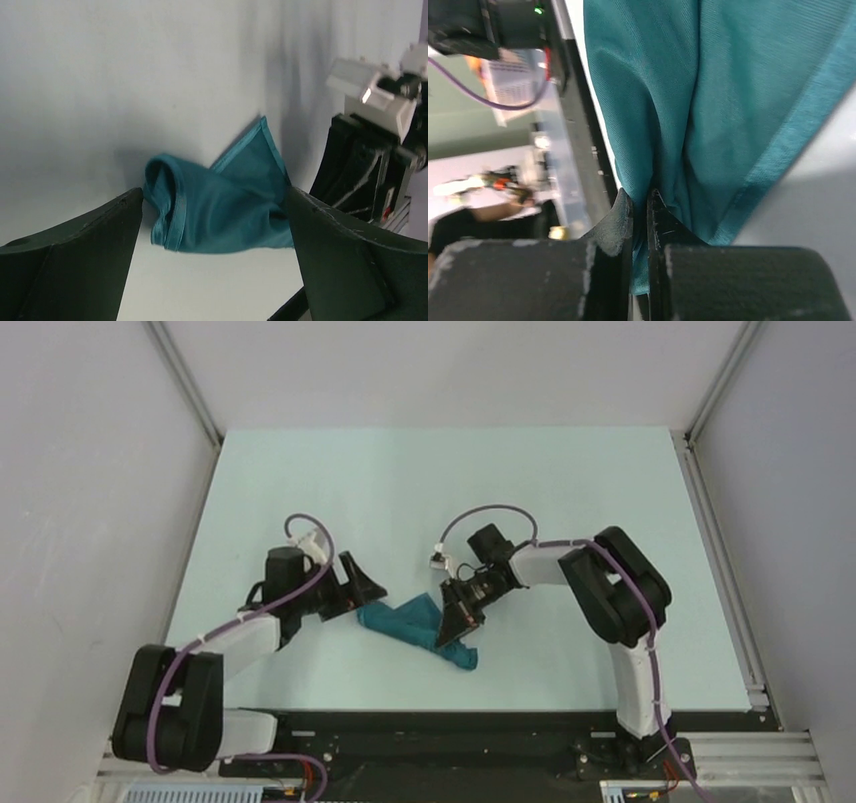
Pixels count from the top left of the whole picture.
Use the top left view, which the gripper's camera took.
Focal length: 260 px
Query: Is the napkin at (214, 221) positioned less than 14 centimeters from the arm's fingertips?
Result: yes
